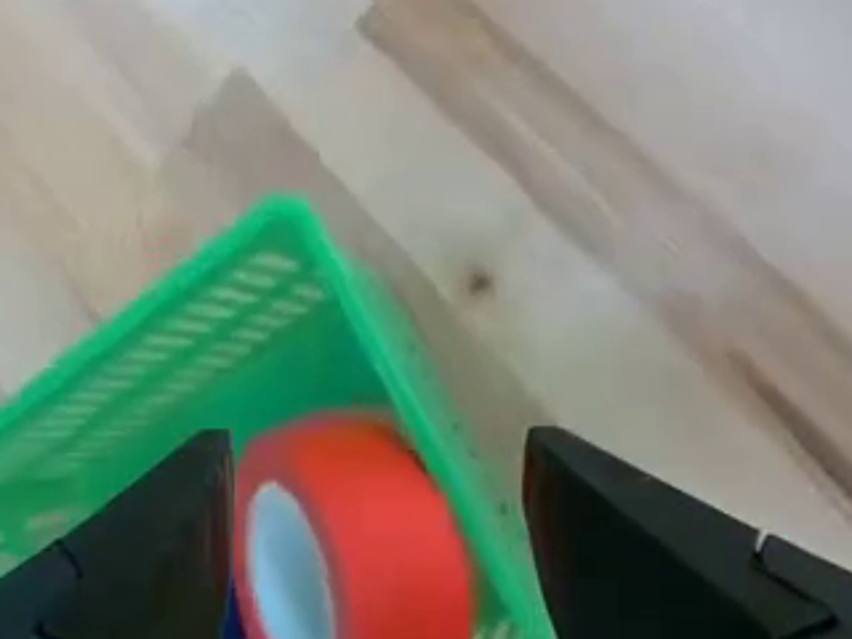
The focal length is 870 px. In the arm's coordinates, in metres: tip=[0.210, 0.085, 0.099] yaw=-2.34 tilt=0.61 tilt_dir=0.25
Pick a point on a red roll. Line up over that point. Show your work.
Red roll: pixel (352, 605)
Going straight down, the gripper lands at: (605, 388)
Error right in the picture ≈ -0.032 m
Error up in the picture ≈ -0.036 m
Picture right, in the arm's axes = (cos(yaw), sin(yaw)) = (cos(-2.34), sin(-2.34)) = (-0.696, -0.718)
Picture up, in the arm's axes = (-sin(yaw), cos(yaw)) = (0.718, -0.696)
Move = error right × picture right + error up × picture up = -0.032 × (-0.696, -0.718) + (-0.036) × (0.718, -0.696) = (-0.004, 0.048) m
Goal = tip + move = (0.210, 0.085) + (-0.004, 0.048) = (0.206, 0.133) m
Distance to move = √((-0.004)² + 0.048²) = 0.048 m
Lined up before the move (within 0.02 m)? 0.048 ≥ 0.02, so no
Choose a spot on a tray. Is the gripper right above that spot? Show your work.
Tray: pixel (134, 398)
Going straight down, the gripper lands at: (605, 388)
Error right in the picture ≈ -0.111 m
Error up in the picture ≈ -0.005 m
Picture right, in the arm's axes = (cos(yaw), sin(yaw)) = (cos(-2.34), sin(-2.34)) = (-0.696, -0.718)
Picture up, in the arm's axes = (-sin(yaw), cos(yaw)) = (0.718, -0.696)
Move = error right × picture right + error up × picture up = -0.111 × (-0.696, -0.718) + (-0.005) × (0.718, -0.696) = (0.074, 0.083) m
Goal = tip + move = (0.210, 0.085) + (0.074, 0.083) = (0.284, 0.168) m
Distance to move = √(0.074² + 0.083²) = 0.111 m
Lined up (within 0.02 m)? 0.111 ≥ 0.02, so no
